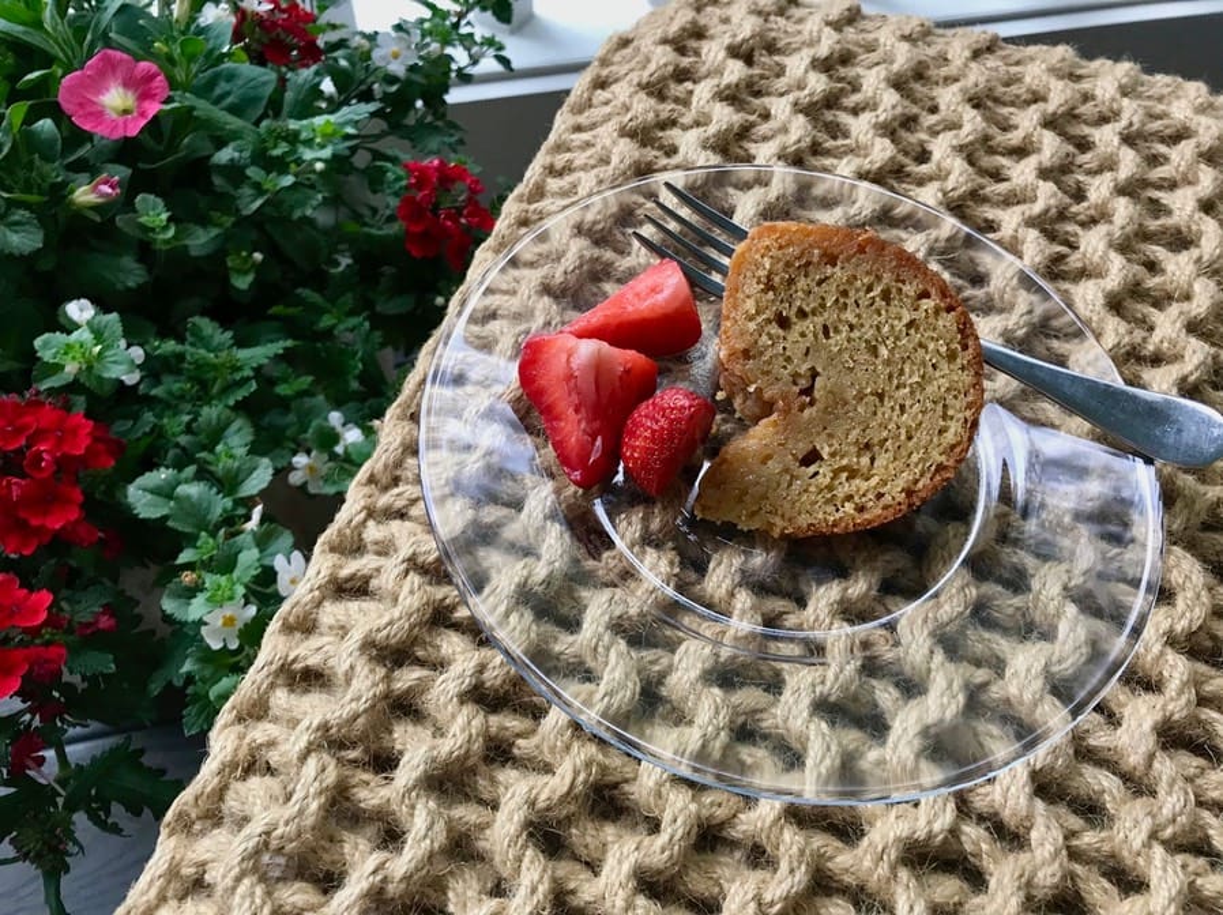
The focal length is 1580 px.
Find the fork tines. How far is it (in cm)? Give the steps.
Location: (691, 245)
Edge pixels: (658, 200), (725, 289)
Apparent span = √((725 − 658)² + (289 − 200)²) = 111 px
True span ≈ 3.3 cm
Distance from the camera = focal length × true span / apparent span = 1580 × 3.3 / 111 = 47.0 cm
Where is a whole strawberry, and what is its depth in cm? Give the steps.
Location: (665, 436)
Edge pixels: (633, 481), (695, 394)
Apparent span = √((695 − 633)² + (481 − 394)²) = 107 px
True span ≈ 2.8 cm
Distance from the camera = focal length × true span / apparent span = 1580 × 2.8 / 107 = 41.3 cm
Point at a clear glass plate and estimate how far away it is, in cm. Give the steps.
Location: (791, 613)
Edge pixels: (421, 433), (1135, 640)
Apparent span = √((1135 − 421)² + (640 − 433)²) = 743 px
True span ≈ 19.6 cm
Distance from the camera = focal length × true span / apparent span = 1580 × 19.6 / 743 = 41.7 cm
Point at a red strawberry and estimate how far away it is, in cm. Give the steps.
Location: (584, 398)
Edge pixels: (568, 334), (602, 481)
Apparent span = √((602 − 568)² + (481 − 334)²) = 151 px
True span ≈ 4.1 cm
Distance from the camera = focal length × true span / apparent span = 1580 × 4.1 / 151 = 42.9 cm
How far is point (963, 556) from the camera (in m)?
0.42
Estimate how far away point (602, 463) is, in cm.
42.3
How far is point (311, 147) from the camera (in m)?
0.53
